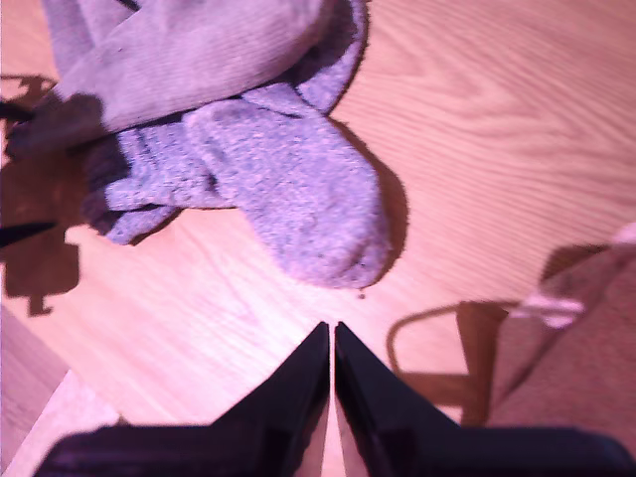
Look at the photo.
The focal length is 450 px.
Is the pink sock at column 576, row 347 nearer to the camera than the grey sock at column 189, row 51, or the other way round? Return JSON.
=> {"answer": "pink sock"}
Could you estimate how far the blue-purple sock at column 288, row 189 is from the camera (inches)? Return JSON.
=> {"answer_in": 10.6}
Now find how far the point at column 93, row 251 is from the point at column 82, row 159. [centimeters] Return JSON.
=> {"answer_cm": 6.8}
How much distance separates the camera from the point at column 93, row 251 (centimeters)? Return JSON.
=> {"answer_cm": 30.6}
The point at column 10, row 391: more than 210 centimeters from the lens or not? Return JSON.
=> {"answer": false}
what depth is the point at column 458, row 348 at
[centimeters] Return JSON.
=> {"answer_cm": 24.4}
